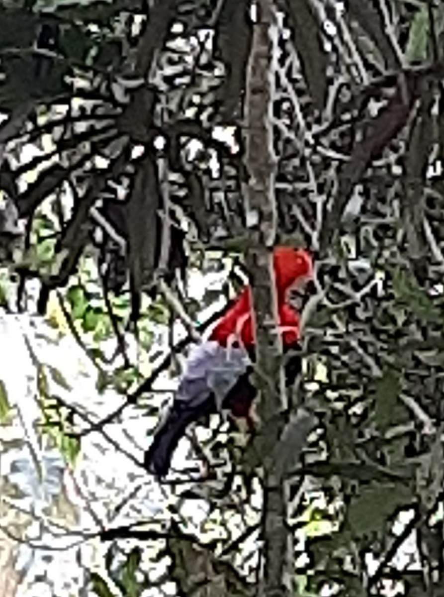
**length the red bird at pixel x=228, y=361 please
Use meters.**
about 0.33 metres

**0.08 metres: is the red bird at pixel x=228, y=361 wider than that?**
yes

